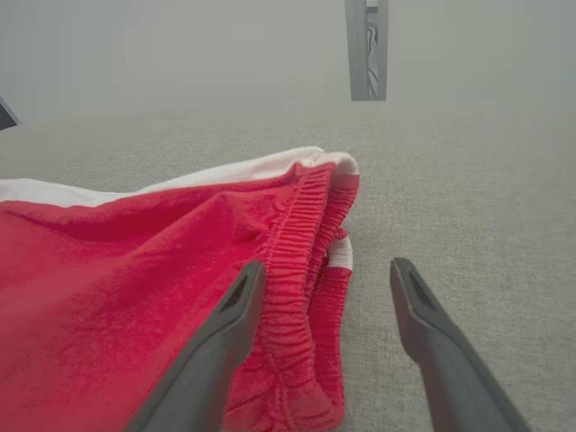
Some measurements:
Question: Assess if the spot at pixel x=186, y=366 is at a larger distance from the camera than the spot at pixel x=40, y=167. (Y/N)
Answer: N

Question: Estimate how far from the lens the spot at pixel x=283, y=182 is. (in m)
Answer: 0.151

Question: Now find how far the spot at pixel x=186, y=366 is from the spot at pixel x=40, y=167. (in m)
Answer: 0.366

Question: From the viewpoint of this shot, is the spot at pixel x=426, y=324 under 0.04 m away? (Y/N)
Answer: N

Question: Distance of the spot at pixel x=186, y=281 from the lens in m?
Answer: 0.156

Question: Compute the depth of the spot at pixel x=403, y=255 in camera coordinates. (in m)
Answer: 0.161

